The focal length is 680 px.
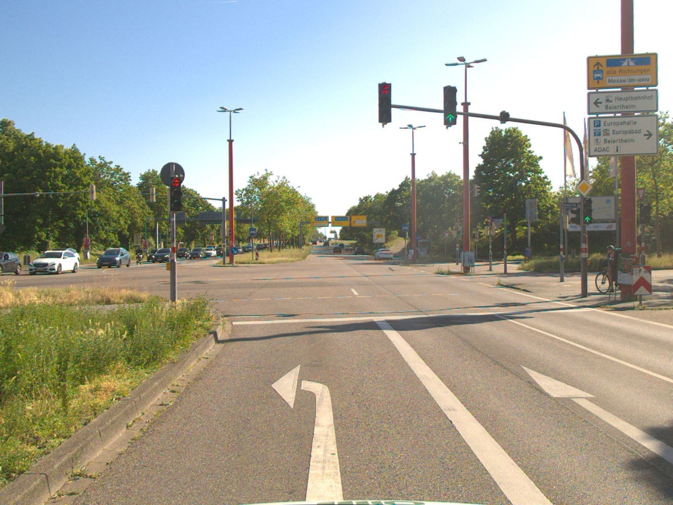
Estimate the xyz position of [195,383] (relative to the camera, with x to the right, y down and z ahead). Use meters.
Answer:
(-1.63, 1.44, 7.83)

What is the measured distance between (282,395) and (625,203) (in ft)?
155

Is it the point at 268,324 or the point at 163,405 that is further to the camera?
the point at 268,324

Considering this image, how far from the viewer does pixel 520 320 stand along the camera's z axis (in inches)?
578

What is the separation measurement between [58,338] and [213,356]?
8.18 feet

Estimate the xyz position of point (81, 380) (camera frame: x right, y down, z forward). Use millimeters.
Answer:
(-2425, 1162, 6457)

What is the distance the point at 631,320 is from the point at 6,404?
517 inches

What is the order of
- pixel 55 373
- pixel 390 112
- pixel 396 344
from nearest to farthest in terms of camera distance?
pixel 55 373
pixel 396 344
pixel 390 112

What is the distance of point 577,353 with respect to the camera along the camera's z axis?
10.1 meters

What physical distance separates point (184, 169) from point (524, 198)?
6428 centimetres

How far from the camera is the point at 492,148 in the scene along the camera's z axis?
251 ft

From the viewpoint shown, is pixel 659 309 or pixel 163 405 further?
pixel 659 309

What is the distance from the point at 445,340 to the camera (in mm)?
11530

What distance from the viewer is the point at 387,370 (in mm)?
8543

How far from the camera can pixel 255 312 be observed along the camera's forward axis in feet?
53.0

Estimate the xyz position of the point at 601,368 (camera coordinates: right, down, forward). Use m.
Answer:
(3.46, 1.44, 8.87)

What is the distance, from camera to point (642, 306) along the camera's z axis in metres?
18.0

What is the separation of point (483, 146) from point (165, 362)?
7273 cm

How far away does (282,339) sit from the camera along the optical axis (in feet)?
36.5

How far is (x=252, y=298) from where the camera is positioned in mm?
21147

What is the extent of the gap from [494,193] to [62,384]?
233 ft

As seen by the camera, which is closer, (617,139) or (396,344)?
(396,344)

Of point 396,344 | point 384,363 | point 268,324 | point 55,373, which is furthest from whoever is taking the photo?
point 268,324
